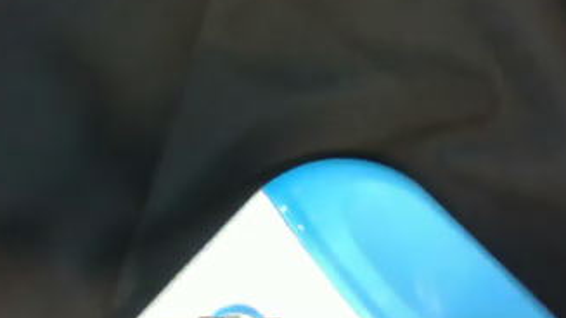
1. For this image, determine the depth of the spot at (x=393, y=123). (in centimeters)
I'd estimate 30.5 centimeters.
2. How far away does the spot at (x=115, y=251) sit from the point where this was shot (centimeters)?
Maybe 29.2 centimeters.
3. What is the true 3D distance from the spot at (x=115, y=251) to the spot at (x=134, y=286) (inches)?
Roughly 0.6 inches in a straight line.
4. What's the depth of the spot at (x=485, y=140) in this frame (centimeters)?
It's roughly 30.9 centimeters from the lens.
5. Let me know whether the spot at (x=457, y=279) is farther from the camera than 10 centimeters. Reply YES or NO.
YES.
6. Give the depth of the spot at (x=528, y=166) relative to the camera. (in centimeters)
31.0 centimeters.
